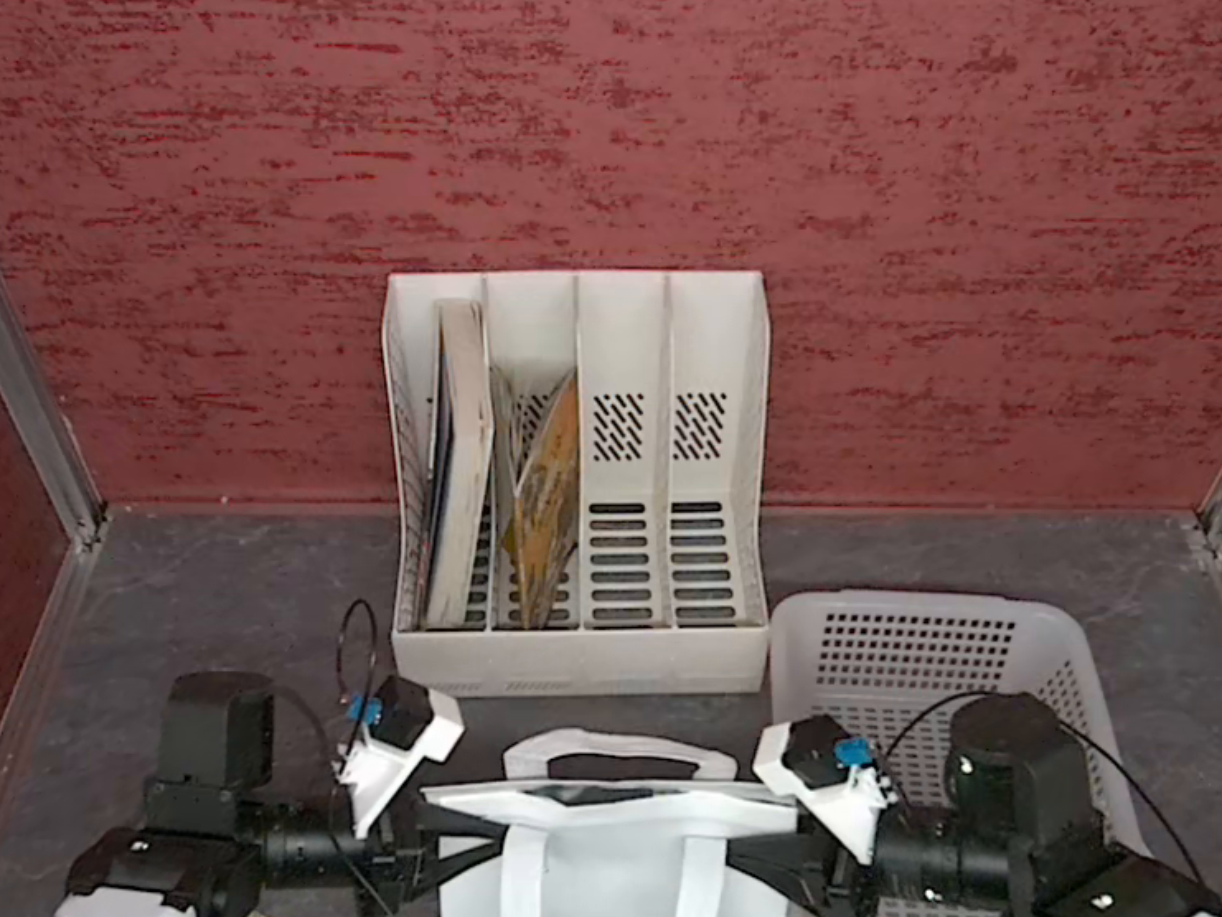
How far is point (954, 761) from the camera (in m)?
0.644
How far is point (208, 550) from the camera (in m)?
1.200
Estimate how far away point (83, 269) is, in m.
1.052
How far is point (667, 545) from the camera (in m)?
1.188
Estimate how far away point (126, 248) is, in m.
1.034
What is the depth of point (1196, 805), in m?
1.025
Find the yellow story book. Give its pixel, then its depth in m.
(538, 434), 0.967 m
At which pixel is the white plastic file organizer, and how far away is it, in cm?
(564, 454), 104.1 cm
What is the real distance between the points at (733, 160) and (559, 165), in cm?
14.0
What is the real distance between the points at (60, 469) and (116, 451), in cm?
5.6
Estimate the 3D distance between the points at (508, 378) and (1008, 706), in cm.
52.7
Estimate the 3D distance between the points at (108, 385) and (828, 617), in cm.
71.9
